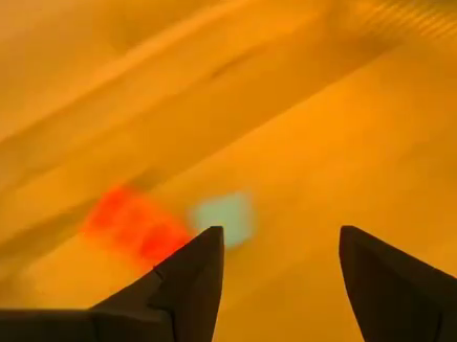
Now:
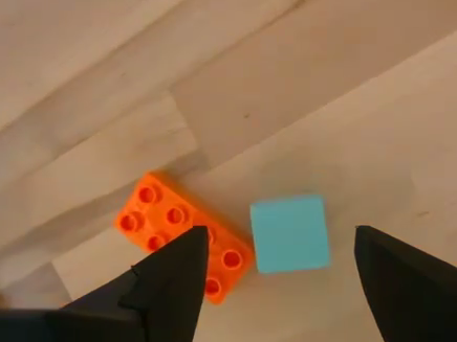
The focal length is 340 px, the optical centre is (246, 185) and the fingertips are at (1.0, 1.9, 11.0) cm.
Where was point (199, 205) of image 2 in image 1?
[153, 209]
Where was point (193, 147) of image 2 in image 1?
[145, 169]
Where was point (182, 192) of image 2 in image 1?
[140, 201]
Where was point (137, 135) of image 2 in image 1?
[101, 160]
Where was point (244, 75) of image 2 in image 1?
[182, 118]
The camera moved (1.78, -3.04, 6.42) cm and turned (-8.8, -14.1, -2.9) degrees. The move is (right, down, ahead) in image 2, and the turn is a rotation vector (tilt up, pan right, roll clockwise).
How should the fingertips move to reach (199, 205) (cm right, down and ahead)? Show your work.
Same point in image 1: (153, 209)
Lens distortion: small
Corrected for the turn = (153, 209) rotated by (8.8, 14.1, 2.9) degrees = (239, 154)
Disparity in y = 154 - 205 = -51 px
Pixels from centre = 154 - 185 = -31 px
Depth = (focal length × move down - pixels from centre × move ahead) / disparity = (340 × (-3.04) - (-31) × 6.42) / (-51) = (-1033.6 - (-199.02)) / (-51) = -834.58 / (-51) = 16.4 cm
Right of the camera = (x - centre x) × depth / focal length = (199 - 246) × 16.4 / 340 = -2.3 cm
Down from the camera = (y - centre y) × depth / focal length = (205 - 185) × 16.4 / 340 = 1.0 cm
Offset = (right, down, depth) - fingertips = (-2.3, 1.0, 16.4) - (1.0, 1.9, 11.0) = (-3.3, -0.9, 5.4) cm
If I closed now, would that point be between the fingertips? no
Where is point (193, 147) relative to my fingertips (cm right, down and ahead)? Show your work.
Same point in image 1: (145, 169)
Lens distortion: small
Corrected for the turn = (145, 169) rotated by (8.8, 14.1, 2.9) degrees = (233, 114)
Disparity in x = 233 - 193 = 40 px
Pixels from centre = 233 - 246 = -13 px
Depth = (focal length × move right - pixels from centre × move ahead) / disparity = (340 × 1.78 - (-13) × 6.42) / 40 = (605.2 - (-83.46)) / 40 = 688.66 / 40 = 17.2 cm
Right of the camera = (x - centre x) × depth / focal length = (193 - 246) × 17.2 / 340 = -2.7 cm
Down from the camera = (y - centre y) × depth / focal length = (147 - 185) × 17.2 / 340 = -1.9 cm
Offset = (right, down, depth) - fingertips = (-2.7, -1.9, 17.2) - (1.0, 1.9, 11.0) = (-3.7, -3.8, 6.2) cm
If I closed now, would that point be between the fingertips? no
